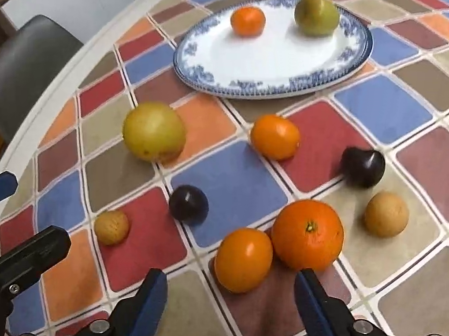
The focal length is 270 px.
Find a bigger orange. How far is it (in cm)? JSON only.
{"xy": [308, 230], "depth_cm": 13.3}
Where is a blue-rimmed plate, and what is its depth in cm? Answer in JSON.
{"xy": [279, 63], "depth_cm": 23.7}
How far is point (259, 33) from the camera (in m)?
0.267
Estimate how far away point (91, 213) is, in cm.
21.5
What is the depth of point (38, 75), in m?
0.606
